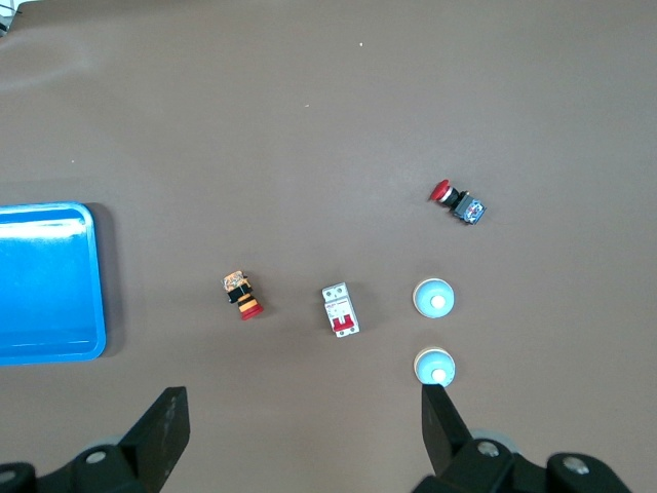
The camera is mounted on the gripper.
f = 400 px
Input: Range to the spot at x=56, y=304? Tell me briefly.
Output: Depth: 67.6 cm.
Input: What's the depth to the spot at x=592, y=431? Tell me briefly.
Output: Its depth is about 64.2 cm.
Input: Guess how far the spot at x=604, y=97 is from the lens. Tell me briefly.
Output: It's about 60.8 cm away.
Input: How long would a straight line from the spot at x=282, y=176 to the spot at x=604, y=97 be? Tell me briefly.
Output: Straight line: 51.5 cm.
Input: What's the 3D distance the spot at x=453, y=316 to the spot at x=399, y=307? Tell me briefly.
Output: About 8.8 cm apart.
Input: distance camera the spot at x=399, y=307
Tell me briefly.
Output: Close to 64.9 cm.
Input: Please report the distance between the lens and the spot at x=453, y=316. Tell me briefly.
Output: Roughly 64.5 cm.
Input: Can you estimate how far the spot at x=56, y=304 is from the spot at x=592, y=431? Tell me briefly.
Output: They're about 92.1 cm apart.
